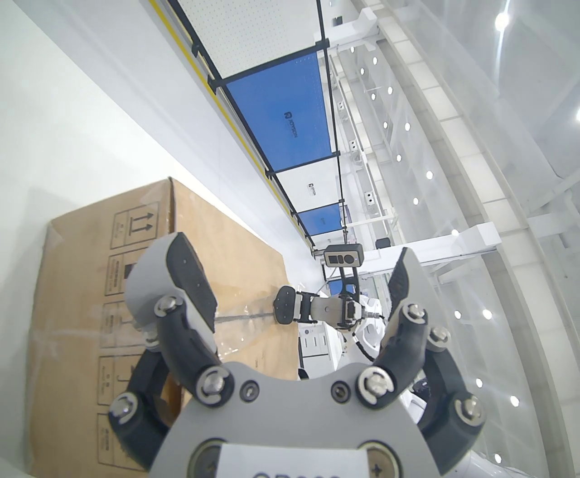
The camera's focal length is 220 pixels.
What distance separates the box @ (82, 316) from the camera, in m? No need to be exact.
0.16 metres.
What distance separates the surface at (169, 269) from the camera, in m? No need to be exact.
0.08 metres.
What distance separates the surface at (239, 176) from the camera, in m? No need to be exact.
2.31 metres.
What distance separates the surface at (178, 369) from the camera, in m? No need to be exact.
0.06 metres.
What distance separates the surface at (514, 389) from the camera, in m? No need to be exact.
3.90 metres.
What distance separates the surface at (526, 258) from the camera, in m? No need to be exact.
3.69 metres.
